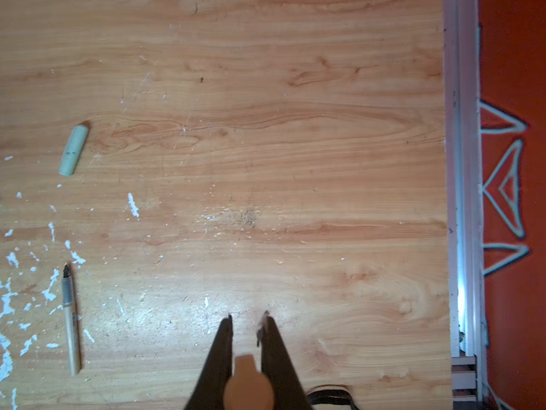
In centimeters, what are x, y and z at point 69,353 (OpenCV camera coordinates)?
(-24.9, 17.0, 25.8)

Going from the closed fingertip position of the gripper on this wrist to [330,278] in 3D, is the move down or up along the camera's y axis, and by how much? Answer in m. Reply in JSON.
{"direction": "down", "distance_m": 0.035}

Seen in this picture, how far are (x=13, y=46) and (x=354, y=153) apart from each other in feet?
1.389

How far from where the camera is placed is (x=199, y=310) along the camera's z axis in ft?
0.896

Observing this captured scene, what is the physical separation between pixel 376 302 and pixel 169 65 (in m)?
0.363

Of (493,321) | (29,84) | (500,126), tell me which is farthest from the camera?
(493,321)

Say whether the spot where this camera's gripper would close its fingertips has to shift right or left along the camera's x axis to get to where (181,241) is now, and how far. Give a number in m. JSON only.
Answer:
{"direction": "left", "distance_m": 0.100}

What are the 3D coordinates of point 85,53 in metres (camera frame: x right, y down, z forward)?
(-0.222, -0.168, 0.244)

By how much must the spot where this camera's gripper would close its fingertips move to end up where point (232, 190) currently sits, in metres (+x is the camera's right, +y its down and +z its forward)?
(-0.037, -0.064, 0.175)

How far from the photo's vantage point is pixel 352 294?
292 mm

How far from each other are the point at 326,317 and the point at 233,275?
0.121 metres

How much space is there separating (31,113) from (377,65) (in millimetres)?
415

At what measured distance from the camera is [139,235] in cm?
26.1

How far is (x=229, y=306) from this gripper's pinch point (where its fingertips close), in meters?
0.198

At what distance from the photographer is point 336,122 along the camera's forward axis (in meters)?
0.279

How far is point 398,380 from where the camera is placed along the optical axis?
0.992 feet

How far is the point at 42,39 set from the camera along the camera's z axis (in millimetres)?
237

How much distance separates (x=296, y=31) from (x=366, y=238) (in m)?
0.242

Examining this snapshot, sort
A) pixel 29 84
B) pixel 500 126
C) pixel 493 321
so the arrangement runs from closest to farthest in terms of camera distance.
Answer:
1. pixel 29 84
2. pixel 500 126
3. pixel 493 321

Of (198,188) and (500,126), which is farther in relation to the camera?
(500,126)

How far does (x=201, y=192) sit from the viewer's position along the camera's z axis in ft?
0.873

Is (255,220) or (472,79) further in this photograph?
(472,79)

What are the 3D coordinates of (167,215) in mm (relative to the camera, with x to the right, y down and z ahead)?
(-127, 12, 263)

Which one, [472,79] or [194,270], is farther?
[472,79]

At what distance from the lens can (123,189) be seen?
10.09 inches

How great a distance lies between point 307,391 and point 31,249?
0.372 meters

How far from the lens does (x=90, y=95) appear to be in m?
0.247
